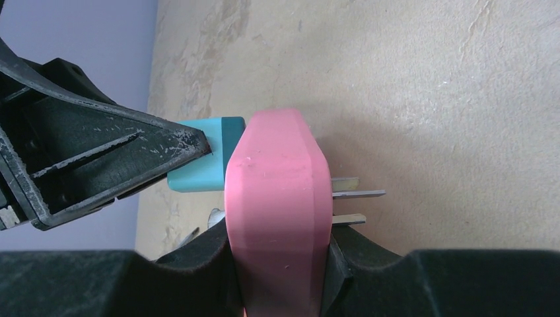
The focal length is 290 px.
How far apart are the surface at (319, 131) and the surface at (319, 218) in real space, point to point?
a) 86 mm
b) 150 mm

b)

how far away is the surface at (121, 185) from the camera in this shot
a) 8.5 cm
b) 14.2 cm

b)

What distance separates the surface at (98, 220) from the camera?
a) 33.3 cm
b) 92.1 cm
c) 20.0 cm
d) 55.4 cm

d)

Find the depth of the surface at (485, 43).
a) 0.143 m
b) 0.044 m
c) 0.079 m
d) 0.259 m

a)

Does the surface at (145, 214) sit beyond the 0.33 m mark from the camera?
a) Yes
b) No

a)

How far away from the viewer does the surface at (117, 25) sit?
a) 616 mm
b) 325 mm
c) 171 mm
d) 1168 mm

a)

